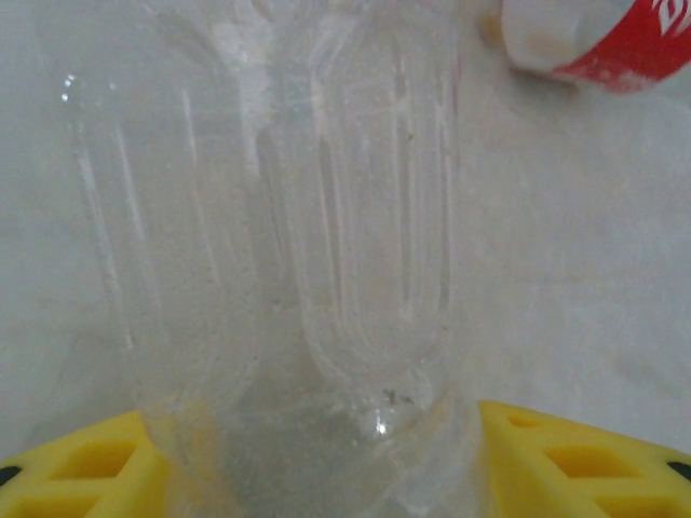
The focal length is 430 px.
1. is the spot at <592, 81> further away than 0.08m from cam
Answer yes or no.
Yes.
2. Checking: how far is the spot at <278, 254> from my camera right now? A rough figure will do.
Approx. 0.12m.
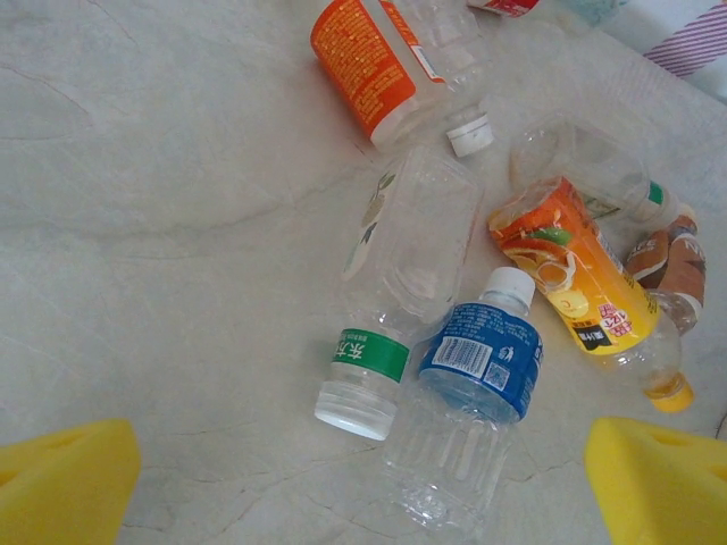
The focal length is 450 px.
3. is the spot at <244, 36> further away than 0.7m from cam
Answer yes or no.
No.
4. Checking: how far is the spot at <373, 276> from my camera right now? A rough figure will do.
Approx. 0.23m.
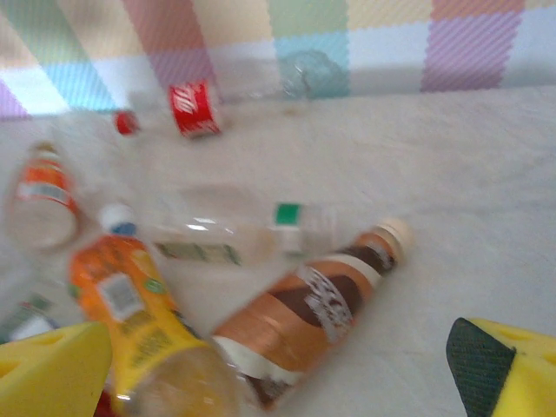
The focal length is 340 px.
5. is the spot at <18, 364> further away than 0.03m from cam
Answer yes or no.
Yes.
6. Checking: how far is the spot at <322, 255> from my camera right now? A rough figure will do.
Approx. 0.24m.
